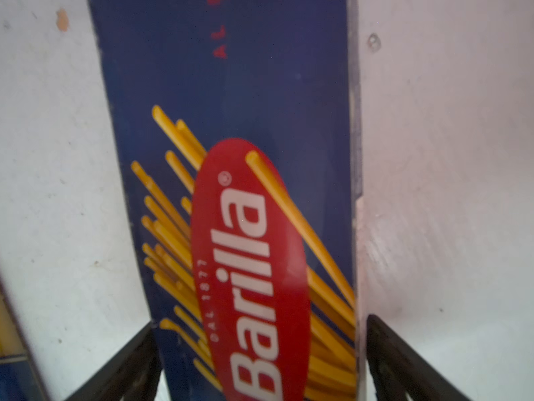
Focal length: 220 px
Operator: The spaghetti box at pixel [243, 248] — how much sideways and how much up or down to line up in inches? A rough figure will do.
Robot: left by 0 inches; up by 2 inches
